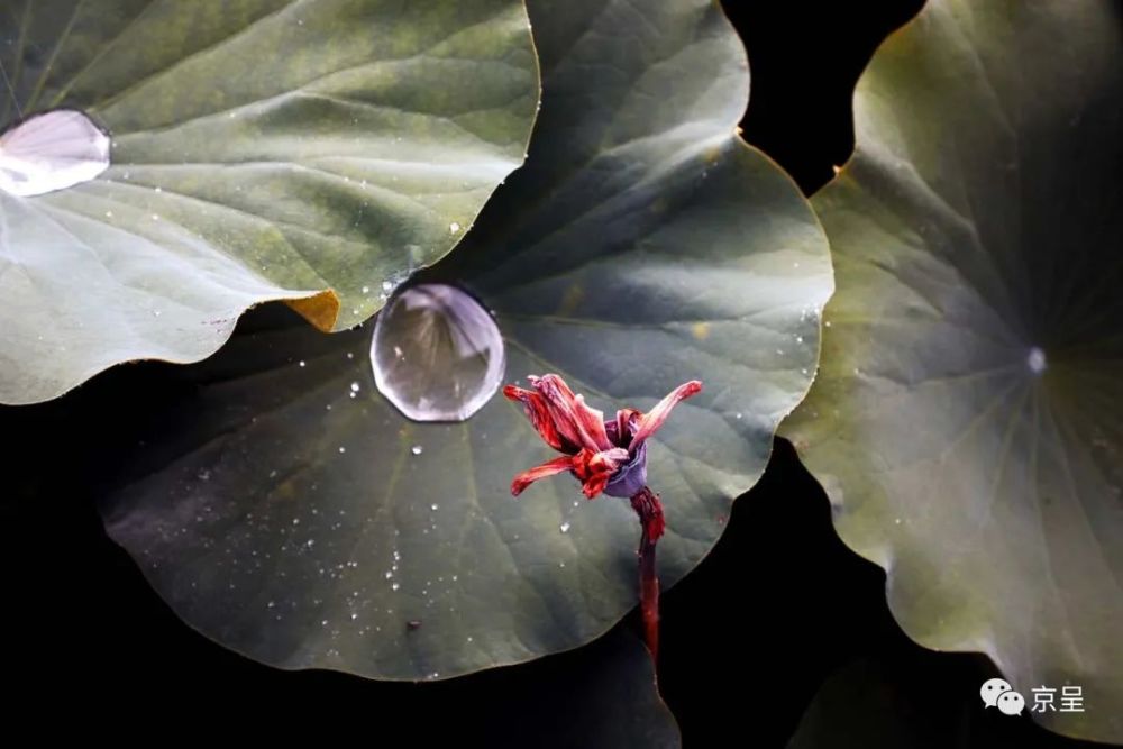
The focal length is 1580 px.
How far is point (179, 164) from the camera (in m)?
0.630
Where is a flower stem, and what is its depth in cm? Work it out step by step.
Location: (647, 565)
Endpoints: (645, 486), (651, 659)
Apparent size = √((651 − 645)² + (659 − 486)²) = 173 px
Physical size ≈ 6.7 cm
Distance from the camera = focal length × physical size / apparent size = 1580 × 6.7 / 173 = 61.2 cm
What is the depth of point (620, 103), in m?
0.699
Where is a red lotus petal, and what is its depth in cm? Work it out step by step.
Location: (573, 413)
Endpoints: (539, 377), (606, 449)
Apparent size = √((606 − 539)² + (449 − 377)²) = 98 px
Physical size ≈ 3.4 cm
Distance from the camera = focal length × physical size / apparent size = 1580 × 3.4 / 98 = 54.8 cm
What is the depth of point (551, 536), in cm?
65.7
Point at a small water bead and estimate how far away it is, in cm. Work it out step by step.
Location: (437, 354)
Endpoints: (402, 292), (471, 416)
Apparent size = √((471 − 402)² + (416 − 292)²) = 142 px
Physical size ≈ 6.1 cm
Distance from the camera = focal length × physical size / apparent size = 1580 × 6.1 / 142 = 67.9 cm
